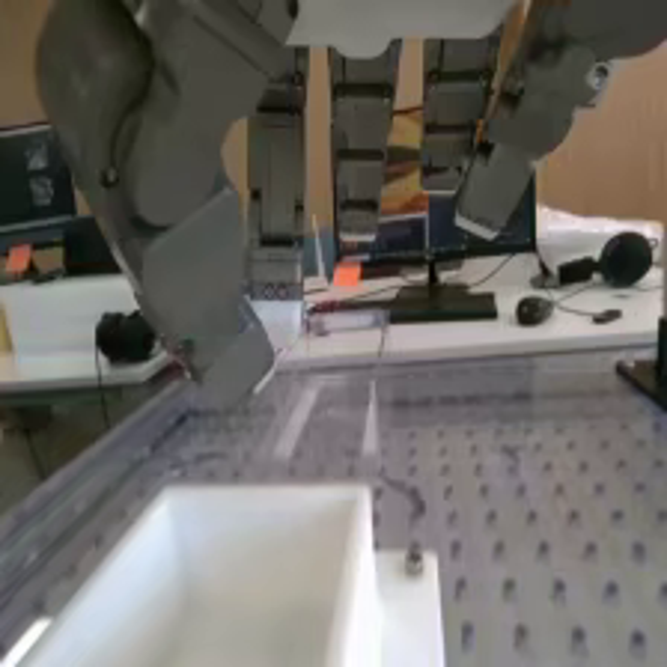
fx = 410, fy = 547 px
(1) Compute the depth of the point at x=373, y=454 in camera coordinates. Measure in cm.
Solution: Approximately 34.0 cm
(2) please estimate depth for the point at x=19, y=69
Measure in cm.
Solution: Approximately 238.2 cm
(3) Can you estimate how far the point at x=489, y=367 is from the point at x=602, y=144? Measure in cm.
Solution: Approximately 237.0 cm
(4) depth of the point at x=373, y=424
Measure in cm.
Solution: Approximately 38.1 cm
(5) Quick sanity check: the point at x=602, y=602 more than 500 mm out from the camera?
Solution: No
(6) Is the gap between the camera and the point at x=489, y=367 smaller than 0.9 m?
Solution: Yes
